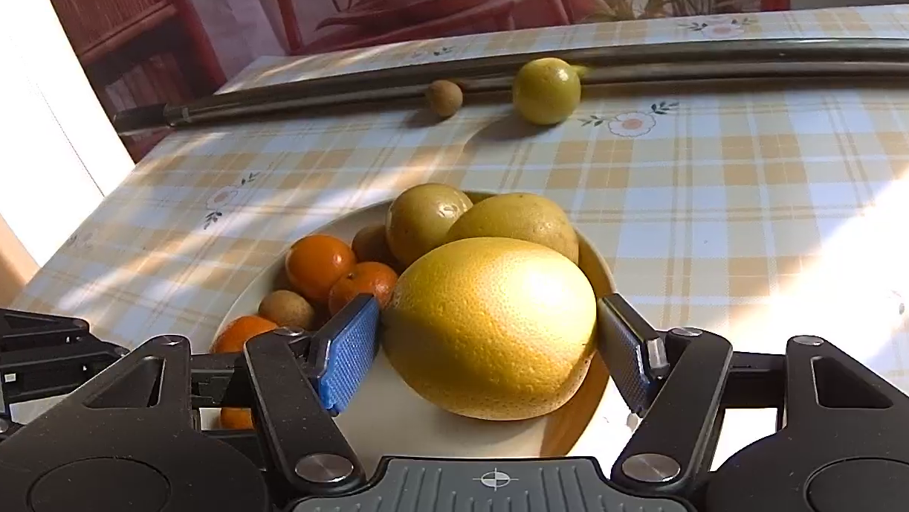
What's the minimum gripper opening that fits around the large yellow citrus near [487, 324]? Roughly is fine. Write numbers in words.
Five centimetres.
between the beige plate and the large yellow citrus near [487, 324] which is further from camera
The beige plate.
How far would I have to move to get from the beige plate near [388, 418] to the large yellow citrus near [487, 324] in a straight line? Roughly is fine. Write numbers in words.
Thirteen centimetres.
